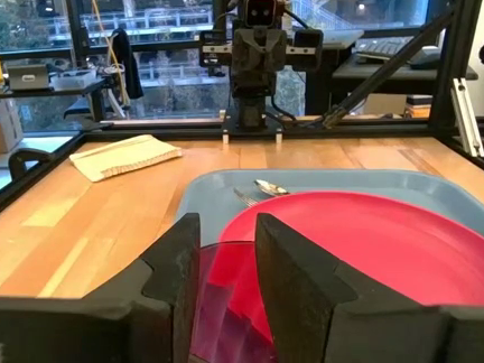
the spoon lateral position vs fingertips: 93 mm right
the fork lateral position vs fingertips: 62 mm right
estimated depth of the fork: 538 mm
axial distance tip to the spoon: 402 mm
